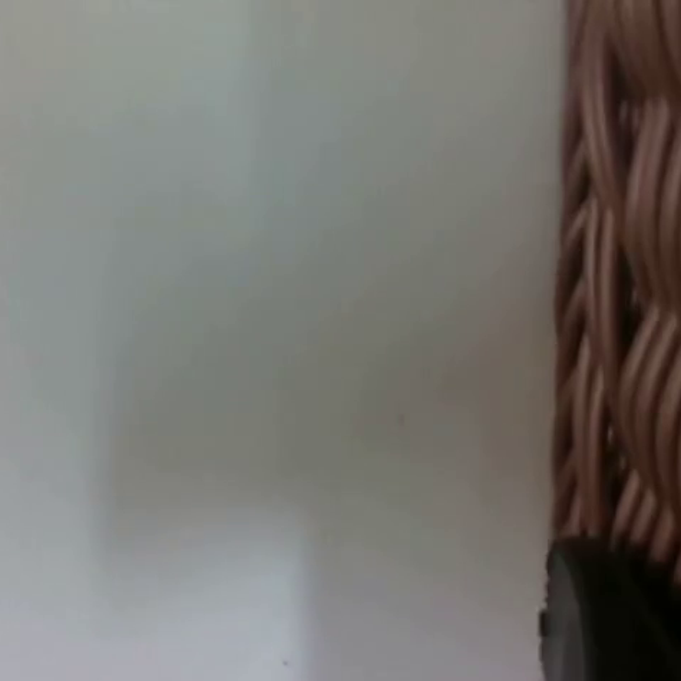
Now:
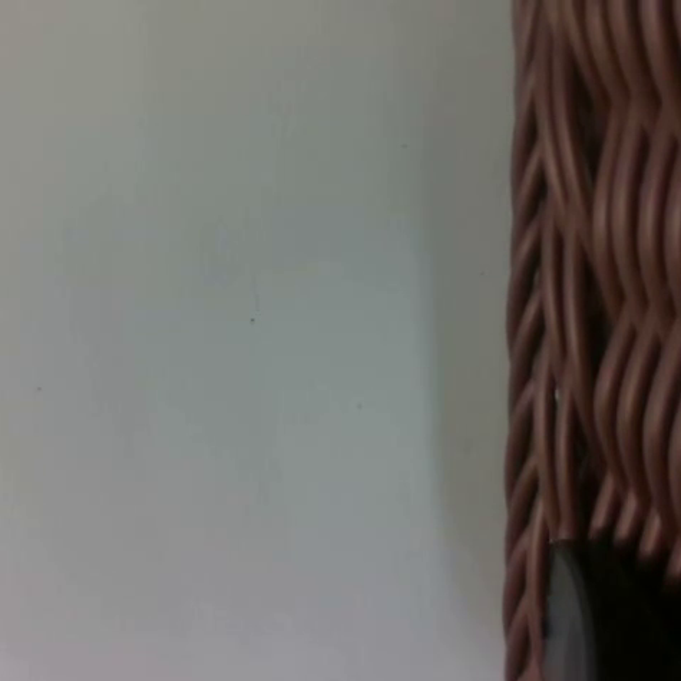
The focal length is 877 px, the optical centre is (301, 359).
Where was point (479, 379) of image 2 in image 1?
out of view
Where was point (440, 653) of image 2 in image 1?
out of view
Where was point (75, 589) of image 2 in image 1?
out of view
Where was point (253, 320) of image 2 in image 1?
hidden
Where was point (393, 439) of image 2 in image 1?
out of view
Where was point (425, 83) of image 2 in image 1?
out of view
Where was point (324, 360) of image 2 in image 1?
hidden
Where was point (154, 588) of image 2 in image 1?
out of view
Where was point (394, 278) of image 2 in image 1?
out of view
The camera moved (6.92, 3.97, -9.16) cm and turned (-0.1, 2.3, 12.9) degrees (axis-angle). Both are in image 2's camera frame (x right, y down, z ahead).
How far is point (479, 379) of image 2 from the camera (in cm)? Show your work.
Match in image 1: out of view, so can't triangulate
Estimated depth ~ 28.6 cm
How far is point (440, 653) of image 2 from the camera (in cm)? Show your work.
Match in image 1: out of view, so can't triangulate
Estimated depth ~ 29.5 cm
